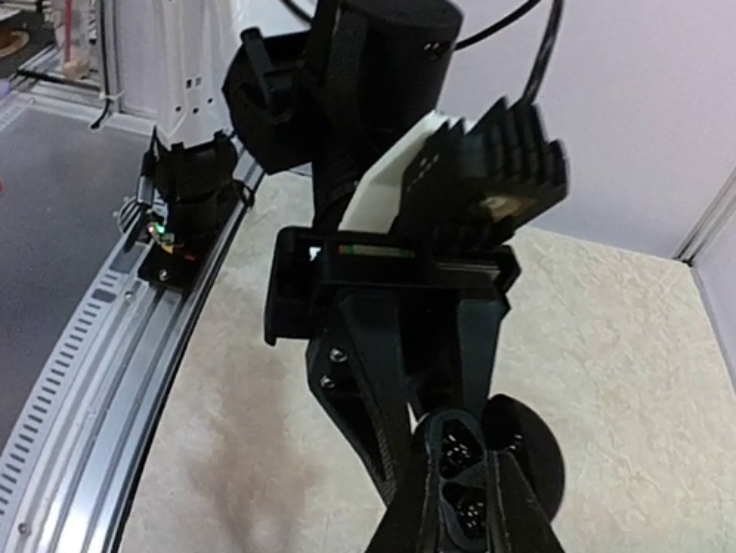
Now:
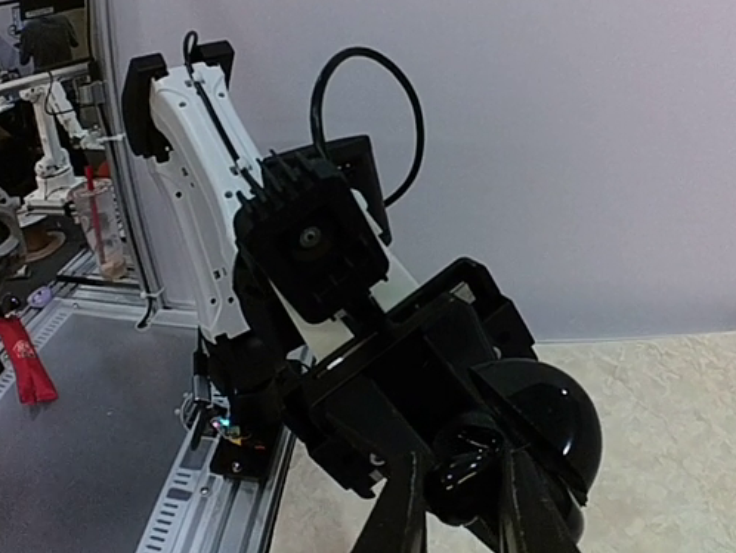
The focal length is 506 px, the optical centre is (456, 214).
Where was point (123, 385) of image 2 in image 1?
[67, 182]
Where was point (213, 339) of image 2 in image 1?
[169, 146]
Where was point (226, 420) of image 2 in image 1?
[162, 227]
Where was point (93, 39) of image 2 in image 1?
out of view
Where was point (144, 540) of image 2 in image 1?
[63, 337]
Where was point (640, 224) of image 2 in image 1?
[601, 128]
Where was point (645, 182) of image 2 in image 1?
[616, 90]
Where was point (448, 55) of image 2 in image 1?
out of view
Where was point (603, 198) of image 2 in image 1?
[572, 93]
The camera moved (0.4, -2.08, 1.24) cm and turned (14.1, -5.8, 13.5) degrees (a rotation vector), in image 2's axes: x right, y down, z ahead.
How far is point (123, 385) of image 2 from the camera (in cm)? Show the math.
Same point in image 1: (67, 182)
Lens distortion: too large to triangulate
Depth ≈ 56.3 cm
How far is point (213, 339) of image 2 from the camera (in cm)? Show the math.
Same point in image 1: (169, 146)
Lens distortion: too large to triangulate
Depth ≈ 45.4 cm
